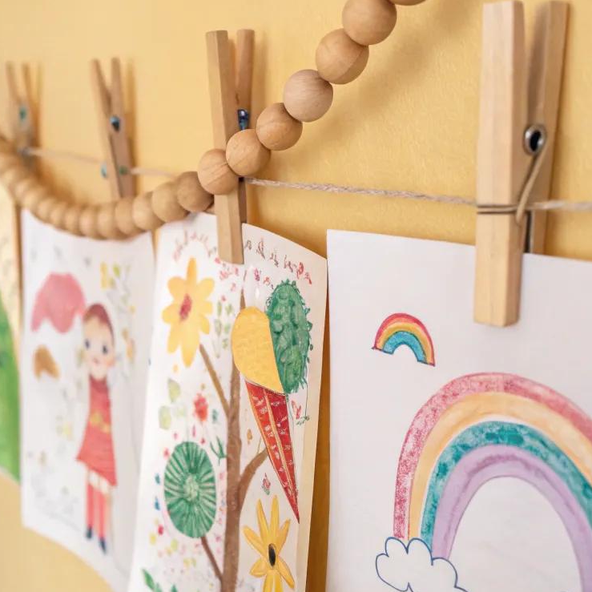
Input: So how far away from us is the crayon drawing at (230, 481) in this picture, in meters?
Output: 0.388 m
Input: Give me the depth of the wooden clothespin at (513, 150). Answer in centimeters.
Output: 28.0 cm
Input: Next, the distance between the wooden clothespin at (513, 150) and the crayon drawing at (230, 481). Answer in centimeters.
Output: 15.2 cm
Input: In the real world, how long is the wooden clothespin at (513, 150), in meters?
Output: 0.071 m
